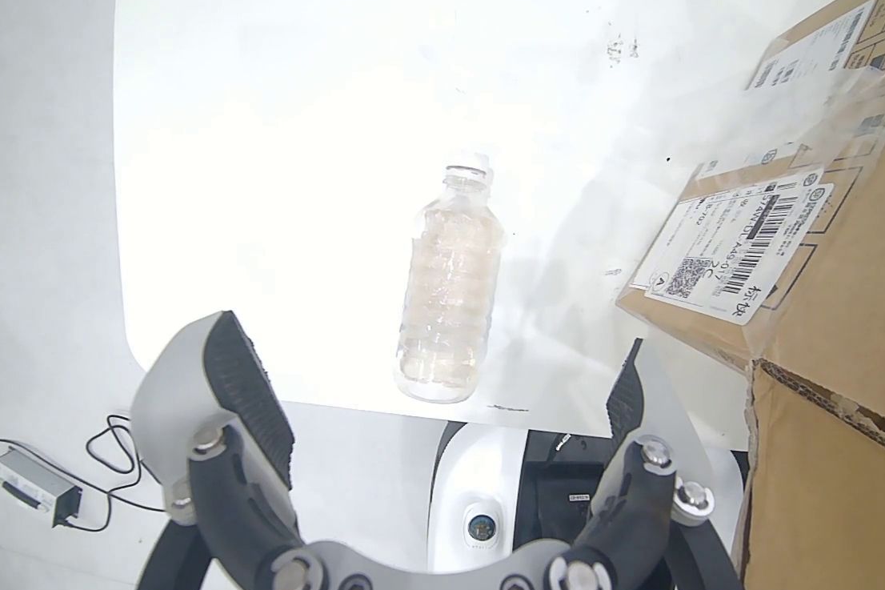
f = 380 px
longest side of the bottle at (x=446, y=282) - 20.2 cm
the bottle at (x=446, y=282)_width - 6.5 cm
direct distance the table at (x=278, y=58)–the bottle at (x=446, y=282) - 22.5 cm
